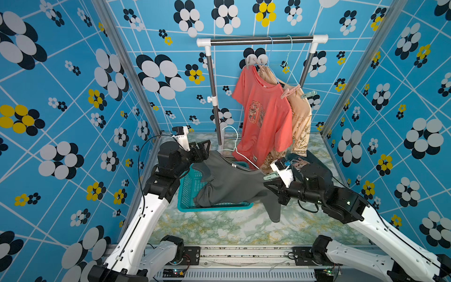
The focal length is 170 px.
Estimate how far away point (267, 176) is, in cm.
61.4
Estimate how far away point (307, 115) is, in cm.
64.3
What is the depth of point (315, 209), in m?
0.886
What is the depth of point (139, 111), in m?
1.027
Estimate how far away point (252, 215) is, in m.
0.866
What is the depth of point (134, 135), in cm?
98.3
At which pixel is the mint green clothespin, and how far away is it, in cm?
(306, 95), 62.2 cm
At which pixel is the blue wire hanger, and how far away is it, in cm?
(276, 76), 77.2 cm
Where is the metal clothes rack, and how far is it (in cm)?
(213, 99), 82.6 cm
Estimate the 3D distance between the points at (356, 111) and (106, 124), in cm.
126.3
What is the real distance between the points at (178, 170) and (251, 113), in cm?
51.2
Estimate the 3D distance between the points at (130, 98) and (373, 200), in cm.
135.0
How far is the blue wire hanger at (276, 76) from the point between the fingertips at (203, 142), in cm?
43.6
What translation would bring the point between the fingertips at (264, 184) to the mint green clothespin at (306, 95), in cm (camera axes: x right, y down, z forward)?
14.7, -32.2, -2.2
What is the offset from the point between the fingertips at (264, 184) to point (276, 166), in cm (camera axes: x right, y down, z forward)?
2.4, -7.4, -8.8
